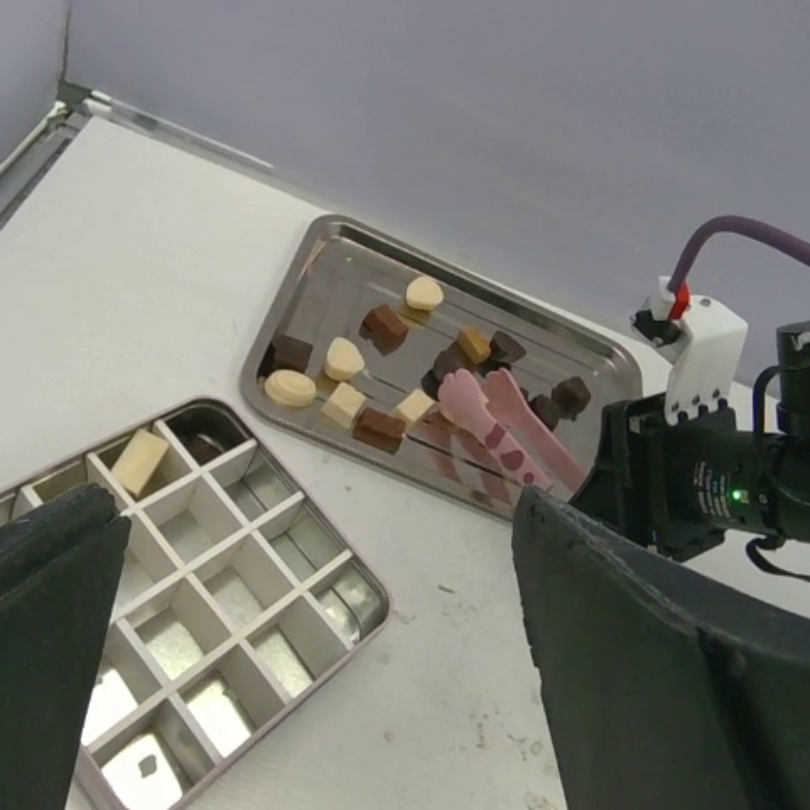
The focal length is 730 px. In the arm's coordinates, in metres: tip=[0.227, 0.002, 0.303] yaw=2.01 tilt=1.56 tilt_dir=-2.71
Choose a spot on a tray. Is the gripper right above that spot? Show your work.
Tray: pixel (272, 594)
Spot straight below the gripper: (131, 784)
Gap right in the image: about 0.061 m
Gap up in the image: about 0.103 m
Image right, in the arm's axes = (cos(yaw), sin(yaw)) = (cos(2.01), sin(2.01)) = (-0.425, 0.905)
Image up, in the arm's axes = (-sin(yaw), cos(yaw)) = (-0.905, -0.425)
Move = gap right * image right + gap up * image up = 0.061 * (-0.425, 0.905) + 0.103 * (-0.905, -0.425) = (-0.119, 0.011) m
Goal = tip + move = (0.227, 0.002) + (-0.119, 0.011) = (0.108, 0.013) m
Length of the move = sqrt((-0.119)^2 + 0.011^2) = 0.120 m
Lined up (within 0.02 m)? 0.120 >= 0.02, so no
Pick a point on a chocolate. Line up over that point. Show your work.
Chocolate: pixel (377, 426)
Spot straight below the gripper: (131, 784)
Gap right in the image: about 0.135 m
Gap up in the image: about 0.257 m
Image right, in the arm's axes = (cos(yaw), sin(yaw)) = (cos(2.01), sin(2.01)) = (-0.425, 0.905)
Image up, in the arm's axes = (-sin(yaw), cos(yaw)) = (-0.905, -0.425)
Move = gap right * image right + gap up * image up = 0.135 * (-0.425, 0.905) + 0.257 * (-0.905, -0.425) = (-0.290, 0.013) m
Goal = tip + move = (0.227, 0.002) + (-0.290, 0.013) = (-0.063, 0.015) m
Length of the move = sqrt((-0.290)^2 + 0.013^2) = 0.290 m
Lined up already (within 0.02 m)? 0.290 >= 0.02, so no
